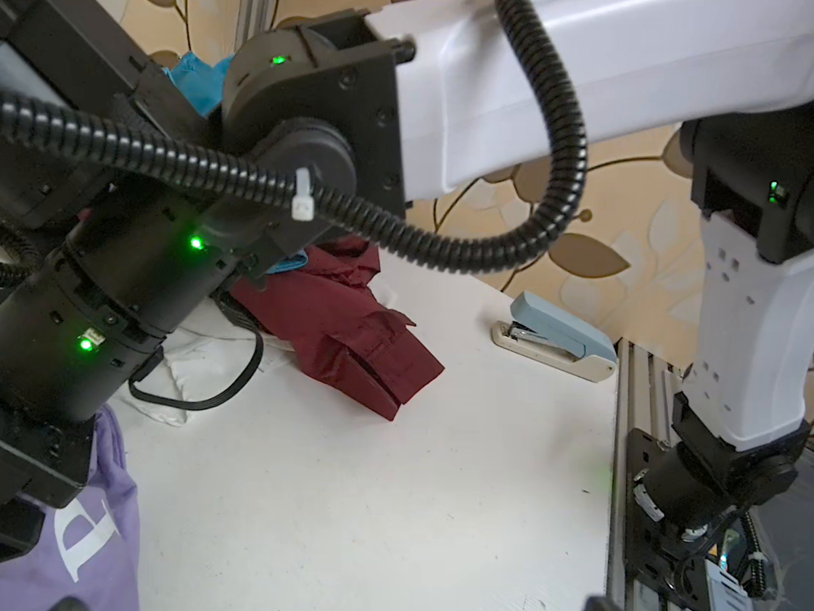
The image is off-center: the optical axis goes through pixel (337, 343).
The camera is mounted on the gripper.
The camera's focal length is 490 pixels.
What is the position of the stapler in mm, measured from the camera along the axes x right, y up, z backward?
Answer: (255, 12, -598)
